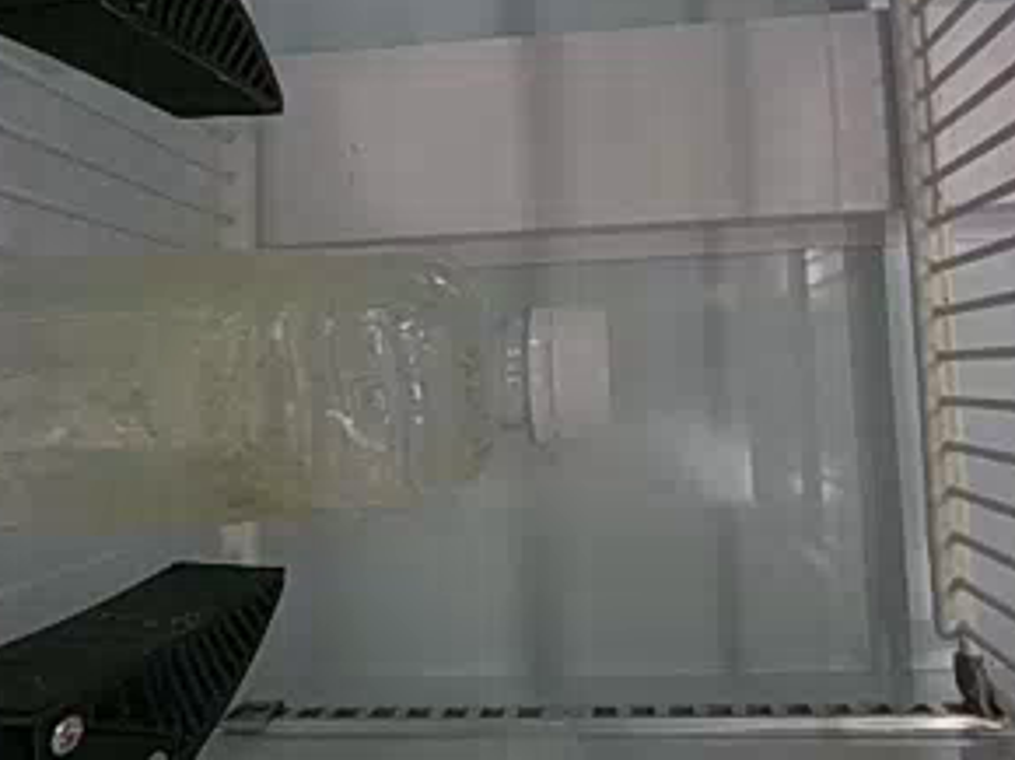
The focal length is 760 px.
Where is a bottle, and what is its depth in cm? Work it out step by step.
Location: (222, 387)
Edges: (265, 255), (275, 518)
Apparent size = √((275 - 265)² + (518 - 255)²) = 263 px
Real size ≈ 5.7 cm
Distance from the camera = focal length × real size / apparent size = 760 × 5.7 / 263 = 16.5 cm
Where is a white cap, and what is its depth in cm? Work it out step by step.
Location: (568, 330)
Edges: (568, 309), (568, 436)
Apparent size = 436 - 309 = 127 px
Real size ≈ 2.7 cm
Distance from the camera = focal length × real size / apparent size = 760 × 2.7 / 127 = 16.2 cm
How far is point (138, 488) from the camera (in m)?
0.16
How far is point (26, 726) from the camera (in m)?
0.09
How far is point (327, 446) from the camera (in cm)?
15.5
